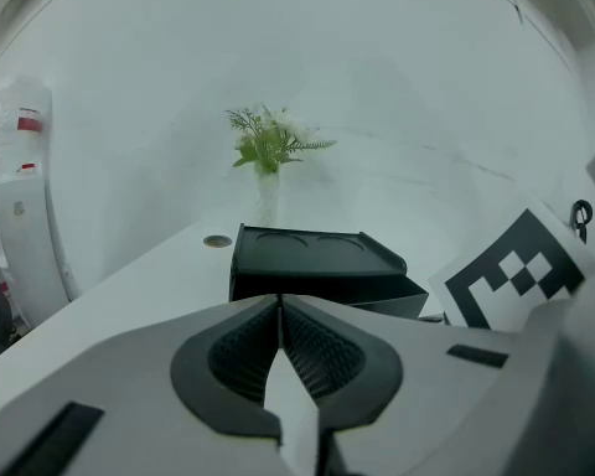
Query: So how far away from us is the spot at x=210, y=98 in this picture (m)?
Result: About 0.374 m
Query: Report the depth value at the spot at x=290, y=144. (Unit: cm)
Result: About 31.0 cm
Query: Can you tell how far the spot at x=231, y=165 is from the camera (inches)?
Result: About 17.4 in
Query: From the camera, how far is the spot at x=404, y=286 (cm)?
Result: About 23.2 cm
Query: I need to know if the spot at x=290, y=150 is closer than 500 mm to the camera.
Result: Yes
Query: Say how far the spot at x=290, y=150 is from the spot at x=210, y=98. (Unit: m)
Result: About 0.300 m
